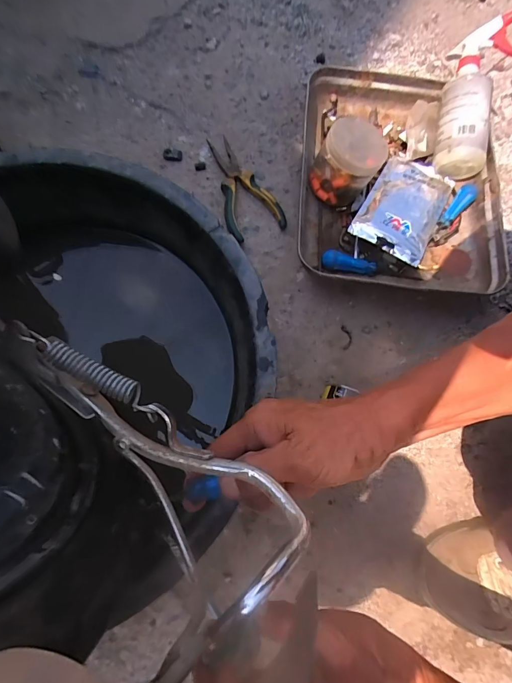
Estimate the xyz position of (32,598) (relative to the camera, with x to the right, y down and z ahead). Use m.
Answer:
(-0.109, 0.125, 0.187)

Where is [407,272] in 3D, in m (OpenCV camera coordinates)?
(0.221, -0.101, 0.520)

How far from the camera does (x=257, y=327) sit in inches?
13.94

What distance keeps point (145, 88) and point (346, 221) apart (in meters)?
0.411

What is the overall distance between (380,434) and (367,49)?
736 millimetres

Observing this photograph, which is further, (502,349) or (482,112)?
(482,112)

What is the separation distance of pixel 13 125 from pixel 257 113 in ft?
1.250

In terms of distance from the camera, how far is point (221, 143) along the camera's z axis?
0.568 metres

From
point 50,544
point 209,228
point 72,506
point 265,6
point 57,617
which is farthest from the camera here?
point 265,6

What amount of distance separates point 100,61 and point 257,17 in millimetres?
299

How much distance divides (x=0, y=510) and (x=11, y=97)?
2.253 feet

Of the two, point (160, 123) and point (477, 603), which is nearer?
point (477, 603)

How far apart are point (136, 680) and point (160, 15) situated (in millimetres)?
977

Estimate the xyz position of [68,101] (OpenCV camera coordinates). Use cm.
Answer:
(-30.6, -39.3, 59.1)

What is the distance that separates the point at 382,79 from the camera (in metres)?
0.545

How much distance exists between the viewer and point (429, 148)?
55.0 cm

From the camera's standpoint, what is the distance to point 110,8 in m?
0.651

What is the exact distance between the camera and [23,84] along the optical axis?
23.78 inches

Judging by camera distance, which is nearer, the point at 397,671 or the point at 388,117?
the point at 397,671

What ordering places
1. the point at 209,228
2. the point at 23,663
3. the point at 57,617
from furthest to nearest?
the point at 209,228 → the point at 57,617 → the point at 23,663

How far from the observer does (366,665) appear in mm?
247

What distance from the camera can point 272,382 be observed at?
33.6 centimetres

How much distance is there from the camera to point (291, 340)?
49.7 centimetres
